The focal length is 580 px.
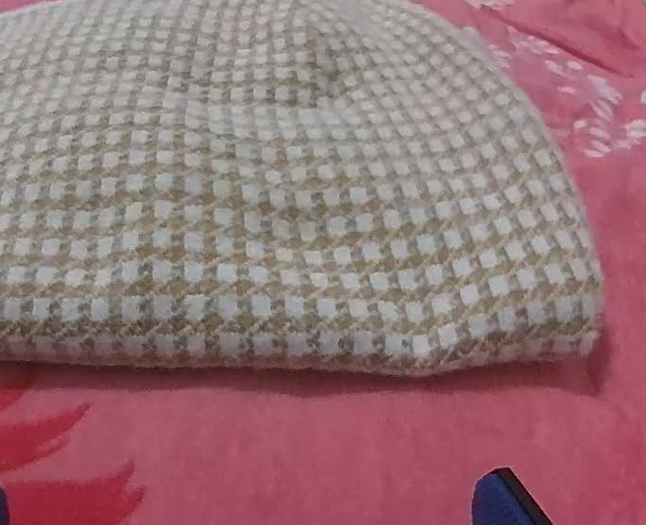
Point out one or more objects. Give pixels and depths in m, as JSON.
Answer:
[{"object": "folded garment", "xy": [160, 183], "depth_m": 0.221}]

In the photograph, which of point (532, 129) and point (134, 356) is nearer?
point (134, 356)

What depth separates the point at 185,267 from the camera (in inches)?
8.03

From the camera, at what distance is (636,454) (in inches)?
7.53

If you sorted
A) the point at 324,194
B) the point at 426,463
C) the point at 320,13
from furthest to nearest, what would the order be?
the point at 320,13, the point at 324,194, the point at 426,463

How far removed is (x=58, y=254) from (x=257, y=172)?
3.44 inches

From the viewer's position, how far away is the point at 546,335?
206mm

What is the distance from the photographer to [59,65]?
0.887ft

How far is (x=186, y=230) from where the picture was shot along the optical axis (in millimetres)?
213

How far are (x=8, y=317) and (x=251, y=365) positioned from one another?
0.300 ft

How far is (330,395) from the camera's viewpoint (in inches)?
7.99

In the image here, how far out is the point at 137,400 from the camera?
0.644 feet

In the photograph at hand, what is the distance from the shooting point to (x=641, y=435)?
0.197 meters

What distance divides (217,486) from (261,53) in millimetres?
228

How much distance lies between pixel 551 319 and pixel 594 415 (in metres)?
0.044

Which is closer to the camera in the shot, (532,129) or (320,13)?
(532,129)

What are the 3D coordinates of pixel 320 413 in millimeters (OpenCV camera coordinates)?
(0, 53, 199)

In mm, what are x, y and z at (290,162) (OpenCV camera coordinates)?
(-13, -43, 248)
